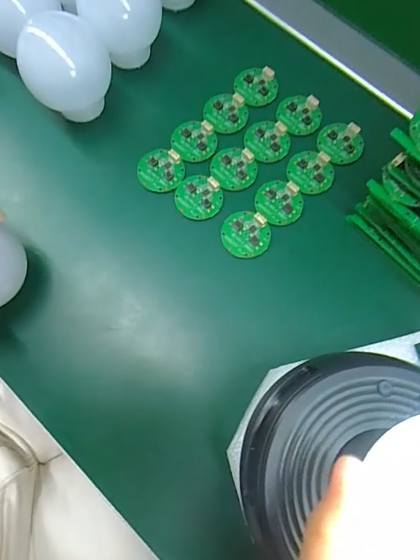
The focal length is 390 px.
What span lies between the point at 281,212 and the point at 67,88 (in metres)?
0.17

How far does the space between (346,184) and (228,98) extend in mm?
114

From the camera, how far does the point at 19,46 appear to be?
262 mm

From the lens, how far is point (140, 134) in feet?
1.04

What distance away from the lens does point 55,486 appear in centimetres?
40.5

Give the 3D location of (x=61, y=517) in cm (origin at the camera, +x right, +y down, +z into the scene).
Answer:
(-14.6, 23.5, 38.2)

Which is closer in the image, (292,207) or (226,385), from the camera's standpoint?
(292,207)

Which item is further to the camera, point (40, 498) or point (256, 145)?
point (40, 498)

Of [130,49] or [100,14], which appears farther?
[130,49]

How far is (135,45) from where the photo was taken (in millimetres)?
299

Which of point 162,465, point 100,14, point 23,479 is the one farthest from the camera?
point 23,479

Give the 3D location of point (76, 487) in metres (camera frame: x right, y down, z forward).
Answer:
(-0.138, 0.214, 0.400)

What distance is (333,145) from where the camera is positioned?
0.30m

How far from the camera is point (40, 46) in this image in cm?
25.5

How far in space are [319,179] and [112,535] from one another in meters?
0.38

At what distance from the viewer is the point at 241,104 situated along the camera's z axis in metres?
0.31

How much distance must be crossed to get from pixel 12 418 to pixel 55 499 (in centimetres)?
9.3

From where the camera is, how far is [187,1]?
0.33 meters

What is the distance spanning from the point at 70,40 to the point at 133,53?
0.06 m

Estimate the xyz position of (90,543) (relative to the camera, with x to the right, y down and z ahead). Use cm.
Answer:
(-11.5, 25.6, 37.6)

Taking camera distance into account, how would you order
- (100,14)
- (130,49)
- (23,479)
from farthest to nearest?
(23,479), (130,49), (100,14)

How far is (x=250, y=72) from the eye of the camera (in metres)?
0.31
